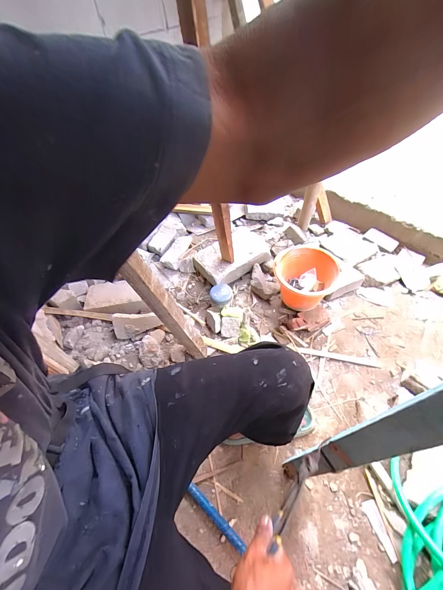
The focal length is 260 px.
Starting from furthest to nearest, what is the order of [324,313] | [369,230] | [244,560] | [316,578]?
1. [369,230]
2. [324,313]
3. [316,578]
4. [244,560]

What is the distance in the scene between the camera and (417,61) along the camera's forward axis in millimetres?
104

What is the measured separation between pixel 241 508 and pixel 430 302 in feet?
3.538

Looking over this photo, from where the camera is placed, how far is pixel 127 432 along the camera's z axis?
411 mm

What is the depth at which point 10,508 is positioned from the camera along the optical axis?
0.209 metres

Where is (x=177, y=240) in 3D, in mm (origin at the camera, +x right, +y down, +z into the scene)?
(-218, -269, 1295)

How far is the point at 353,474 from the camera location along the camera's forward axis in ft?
2.450

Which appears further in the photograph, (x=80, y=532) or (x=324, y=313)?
(x=324, y=313)

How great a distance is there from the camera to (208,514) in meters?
0.670

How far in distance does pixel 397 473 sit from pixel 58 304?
1.255 m

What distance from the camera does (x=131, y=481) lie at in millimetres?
379

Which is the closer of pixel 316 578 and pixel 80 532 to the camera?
pixel 80 532

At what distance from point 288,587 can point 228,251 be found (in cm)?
100.4

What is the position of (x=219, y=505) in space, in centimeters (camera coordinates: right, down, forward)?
(-0.6, 56.6, 70.4)

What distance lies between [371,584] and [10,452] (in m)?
0.842

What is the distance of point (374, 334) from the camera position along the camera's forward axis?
103.4 centimetres

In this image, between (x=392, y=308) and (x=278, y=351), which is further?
(x=392, y=308)

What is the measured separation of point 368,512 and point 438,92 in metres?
0.934

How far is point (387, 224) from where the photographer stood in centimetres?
128.5

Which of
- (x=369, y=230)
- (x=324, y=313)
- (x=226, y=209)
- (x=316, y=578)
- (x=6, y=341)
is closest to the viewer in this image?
(x=6, y=341)

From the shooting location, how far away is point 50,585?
1.039 feet

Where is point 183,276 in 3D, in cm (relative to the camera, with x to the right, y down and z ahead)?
(-18.1, -9.1, 126.0)

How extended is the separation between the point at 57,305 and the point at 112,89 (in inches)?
43.49
